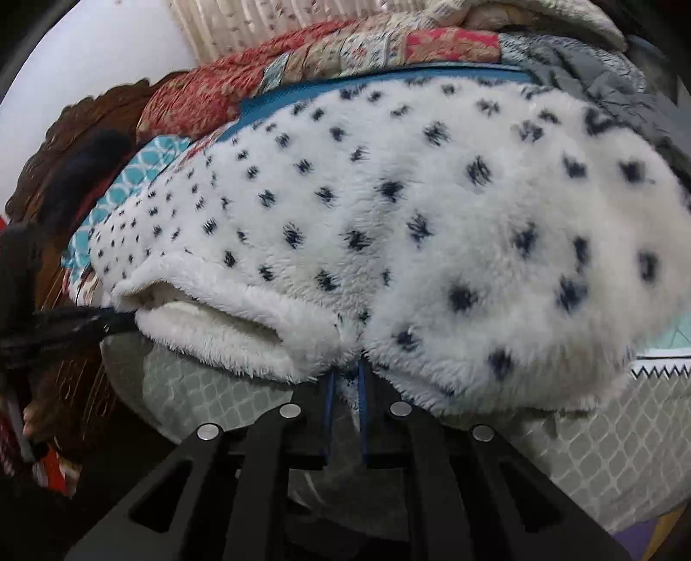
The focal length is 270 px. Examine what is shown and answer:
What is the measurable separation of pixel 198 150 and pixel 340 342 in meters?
0.85

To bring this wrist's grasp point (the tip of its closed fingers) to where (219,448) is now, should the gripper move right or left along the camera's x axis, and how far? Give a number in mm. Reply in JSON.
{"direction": "left", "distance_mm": 35}

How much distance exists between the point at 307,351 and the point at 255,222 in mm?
87

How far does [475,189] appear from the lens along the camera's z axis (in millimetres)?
90

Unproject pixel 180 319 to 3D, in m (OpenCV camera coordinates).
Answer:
(-0.100, 0.015, 0.137)

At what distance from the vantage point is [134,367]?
182 mm

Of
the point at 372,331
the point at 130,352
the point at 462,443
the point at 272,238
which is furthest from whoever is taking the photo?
the point at 130,352

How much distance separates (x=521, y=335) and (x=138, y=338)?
292 millimetres

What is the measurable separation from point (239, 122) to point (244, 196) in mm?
705

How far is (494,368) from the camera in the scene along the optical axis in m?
0.08

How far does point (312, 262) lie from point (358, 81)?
2.052 ft

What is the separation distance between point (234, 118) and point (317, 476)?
3.171ft

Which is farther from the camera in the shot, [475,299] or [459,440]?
[475,299]

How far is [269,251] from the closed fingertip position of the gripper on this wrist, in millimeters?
73

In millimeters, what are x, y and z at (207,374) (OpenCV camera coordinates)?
(-88, 51, 147)

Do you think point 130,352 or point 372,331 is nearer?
point 372,331

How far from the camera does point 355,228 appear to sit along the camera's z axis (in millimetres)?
118

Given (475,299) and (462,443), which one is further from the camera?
(475,299)

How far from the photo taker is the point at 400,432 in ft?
0.22

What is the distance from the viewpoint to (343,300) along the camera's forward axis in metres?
0.12

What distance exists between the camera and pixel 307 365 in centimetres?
10.0

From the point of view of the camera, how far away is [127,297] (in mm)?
150

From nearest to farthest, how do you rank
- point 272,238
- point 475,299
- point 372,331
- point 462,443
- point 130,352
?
point 462,443, point 475,299, point 372,331, point 272,238, point 130,352

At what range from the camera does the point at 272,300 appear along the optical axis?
4.29 inches

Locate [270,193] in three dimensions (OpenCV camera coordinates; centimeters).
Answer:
(-4.5, -5.9, 14.4)

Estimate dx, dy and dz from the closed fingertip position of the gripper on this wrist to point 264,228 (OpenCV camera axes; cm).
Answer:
(-4.7, -7.3, 1.1)

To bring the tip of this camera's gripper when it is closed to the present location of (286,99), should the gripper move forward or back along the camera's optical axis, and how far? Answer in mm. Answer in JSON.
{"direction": "forward", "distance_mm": 436}
